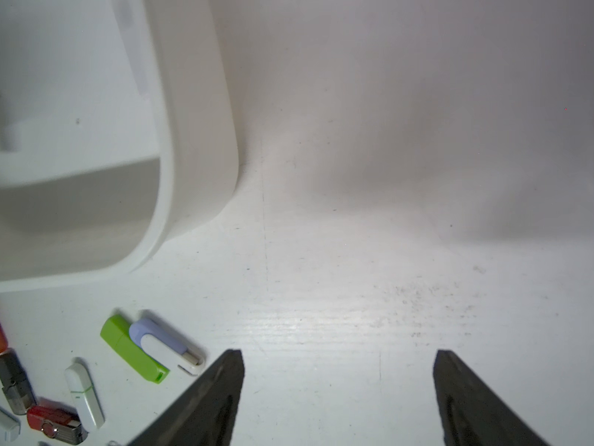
how far the glossy green drive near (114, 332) from gripper fingers
=> About 186 mm.
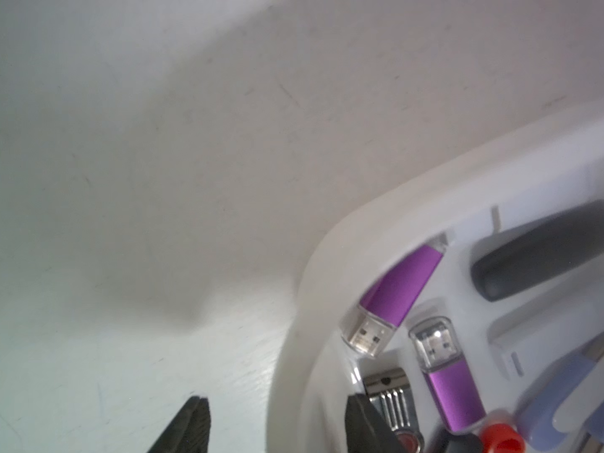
how far the cropped usb flash drive near (592, 371) from gripper fingers
=> About 140 mm.
